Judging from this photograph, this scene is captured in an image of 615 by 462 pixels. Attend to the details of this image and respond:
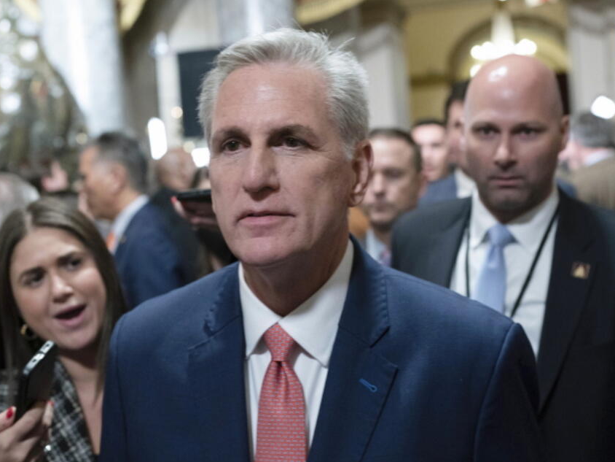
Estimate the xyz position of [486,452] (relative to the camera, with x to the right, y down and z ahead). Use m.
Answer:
(0.27, 0.33, 1.53)

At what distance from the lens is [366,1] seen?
14.5 m

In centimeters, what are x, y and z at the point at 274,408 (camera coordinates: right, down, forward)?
(-5, 28, 159)

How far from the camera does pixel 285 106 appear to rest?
158 cm

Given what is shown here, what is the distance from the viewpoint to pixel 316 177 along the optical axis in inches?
62.7

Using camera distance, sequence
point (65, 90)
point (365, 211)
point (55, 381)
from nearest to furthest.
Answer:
point (55, 381) < point (365, 211) < point (65, 90)

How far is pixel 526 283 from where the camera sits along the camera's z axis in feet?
8.25

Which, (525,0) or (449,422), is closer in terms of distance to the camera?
(449,422)

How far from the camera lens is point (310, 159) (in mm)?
1587

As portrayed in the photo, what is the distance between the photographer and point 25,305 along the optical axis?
8.42 ft

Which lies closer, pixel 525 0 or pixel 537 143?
pixel 537 143

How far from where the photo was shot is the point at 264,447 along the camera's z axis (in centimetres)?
159

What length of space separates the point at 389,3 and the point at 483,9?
25.8ft

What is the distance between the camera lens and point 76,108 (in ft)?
37.7

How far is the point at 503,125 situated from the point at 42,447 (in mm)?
1368

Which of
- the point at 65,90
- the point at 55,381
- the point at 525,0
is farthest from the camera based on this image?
the point at 525,0

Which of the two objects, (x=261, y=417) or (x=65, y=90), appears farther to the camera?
(x=65, y=90)

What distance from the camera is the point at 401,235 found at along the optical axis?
2.86 m

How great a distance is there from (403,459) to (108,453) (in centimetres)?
51

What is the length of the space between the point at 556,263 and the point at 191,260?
2.44 m

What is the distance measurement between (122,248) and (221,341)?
10.6 feet

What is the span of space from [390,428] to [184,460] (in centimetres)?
33

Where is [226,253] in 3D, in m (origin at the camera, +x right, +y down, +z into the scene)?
(-0.30, 0.08, 3.80)
